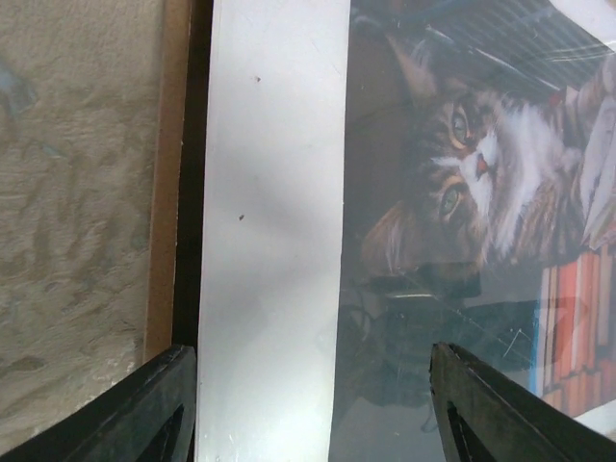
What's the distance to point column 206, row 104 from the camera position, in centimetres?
11.4

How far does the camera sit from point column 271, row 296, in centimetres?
12.7

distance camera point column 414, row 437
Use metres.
0.173

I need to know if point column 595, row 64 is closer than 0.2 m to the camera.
No.

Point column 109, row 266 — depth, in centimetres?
10.3

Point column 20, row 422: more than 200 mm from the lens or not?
No.

